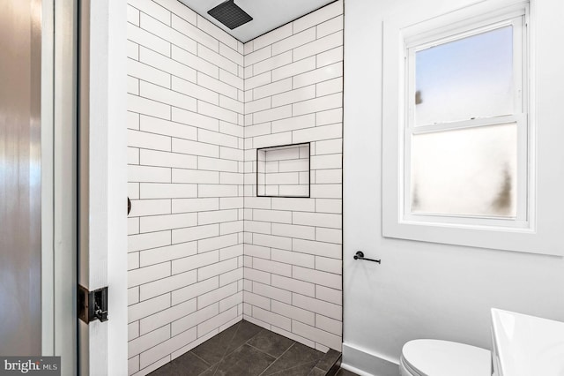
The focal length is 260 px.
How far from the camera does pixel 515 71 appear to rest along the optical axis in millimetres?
1369

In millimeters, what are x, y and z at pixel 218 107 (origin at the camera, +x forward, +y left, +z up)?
(2113, 512, 655)

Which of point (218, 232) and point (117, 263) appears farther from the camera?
point (218, 232)

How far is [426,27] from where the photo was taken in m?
1.52

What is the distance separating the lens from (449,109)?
1.54m

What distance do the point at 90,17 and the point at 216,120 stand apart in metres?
1.53

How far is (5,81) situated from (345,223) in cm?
168

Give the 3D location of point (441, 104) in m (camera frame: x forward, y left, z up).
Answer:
(1.57, -0.96, 0.50)

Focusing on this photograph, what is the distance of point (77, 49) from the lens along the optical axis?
60 centimetres

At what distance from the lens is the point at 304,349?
74.0 inches

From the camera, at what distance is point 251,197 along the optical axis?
2.28 metres

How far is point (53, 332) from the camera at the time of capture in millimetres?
588

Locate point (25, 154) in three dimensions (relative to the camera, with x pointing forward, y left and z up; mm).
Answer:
(617, 609, 78)

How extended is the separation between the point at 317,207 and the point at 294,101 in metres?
0.85

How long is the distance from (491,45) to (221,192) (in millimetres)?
1965

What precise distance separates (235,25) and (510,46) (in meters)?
1.79

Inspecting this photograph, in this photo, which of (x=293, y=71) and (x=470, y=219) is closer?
(x=470, y=219)

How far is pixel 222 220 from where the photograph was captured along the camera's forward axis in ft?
6.99

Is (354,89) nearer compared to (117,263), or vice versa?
(117,263)

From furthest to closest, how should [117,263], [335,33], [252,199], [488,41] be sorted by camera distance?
[252,199] → [335,33] → [488,41] → [117,263]

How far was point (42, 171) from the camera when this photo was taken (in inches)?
22.8

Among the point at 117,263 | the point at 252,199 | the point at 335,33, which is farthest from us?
the point at 252,199

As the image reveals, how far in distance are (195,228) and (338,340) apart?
4.22 feet
